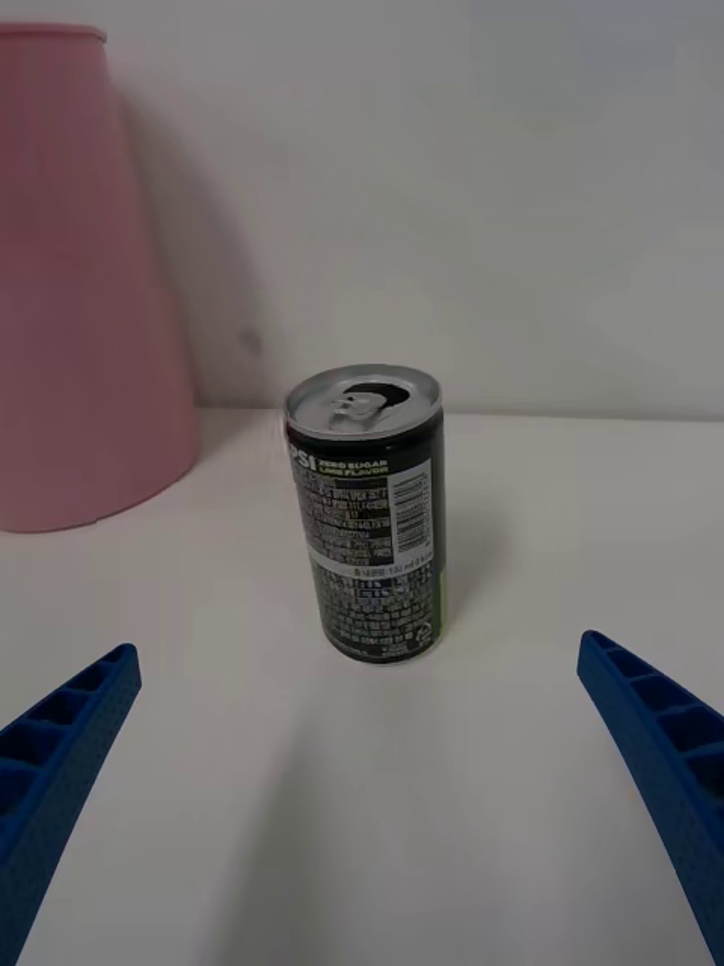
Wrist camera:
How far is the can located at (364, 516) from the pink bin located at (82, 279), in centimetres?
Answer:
They're about 19.3 centimetres apart.
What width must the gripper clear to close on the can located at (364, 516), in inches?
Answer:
2.0 inches or so.
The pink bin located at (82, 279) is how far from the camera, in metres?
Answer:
0.280 metres.
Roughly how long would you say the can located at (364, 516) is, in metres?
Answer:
Maybe 0.112 metres.
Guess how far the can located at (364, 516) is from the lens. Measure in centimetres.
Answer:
That's 19.1 centimetres.
